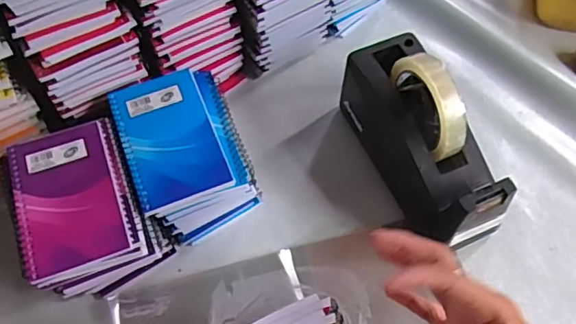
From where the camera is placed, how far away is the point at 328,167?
57.5 cm

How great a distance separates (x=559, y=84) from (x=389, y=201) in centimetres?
26.2

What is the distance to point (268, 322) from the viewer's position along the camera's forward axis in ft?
1.201

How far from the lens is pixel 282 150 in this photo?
0.586 metres

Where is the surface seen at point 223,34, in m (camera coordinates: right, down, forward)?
(-0.069, -0.135, 0.573)

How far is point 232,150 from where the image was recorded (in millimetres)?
493

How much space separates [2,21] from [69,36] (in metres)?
0.055

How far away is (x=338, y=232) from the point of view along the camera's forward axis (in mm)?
544

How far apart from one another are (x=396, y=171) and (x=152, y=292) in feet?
0.862

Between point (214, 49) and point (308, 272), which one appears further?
point (214, 49)

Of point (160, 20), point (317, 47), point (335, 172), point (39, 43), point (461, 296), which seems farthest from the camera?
point (317, 47)

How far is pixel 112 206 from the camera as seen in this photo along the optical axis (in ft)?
1.496

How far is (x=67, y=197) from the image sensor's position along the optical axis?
462mm

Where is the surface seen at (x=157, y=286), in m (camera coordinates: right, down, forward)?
(-0.124, 0.118, 0.511)

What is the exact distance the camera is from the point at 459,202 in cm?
46.1

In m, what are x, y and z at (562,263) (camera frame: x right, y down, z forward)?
(0.270, 0.100, 0.531)

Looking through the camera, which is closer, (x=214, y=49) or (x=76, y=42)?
(x=76, y=42)

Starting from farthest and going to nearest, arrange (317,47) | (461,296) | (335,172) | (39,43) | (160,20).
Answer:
(317,47) > (335,172) > (160,20) > (39,43) > (461,296)

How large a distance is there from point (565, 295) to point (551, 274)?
22 millimetres

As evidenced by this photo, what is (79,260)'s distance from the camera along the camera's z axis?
0.432 meters

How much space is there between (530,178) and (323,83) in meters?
0.250

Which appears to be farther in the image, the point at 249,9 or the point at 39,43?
the point at 249,9

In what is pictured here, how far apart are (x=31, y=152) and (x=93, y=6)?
0.461 ft
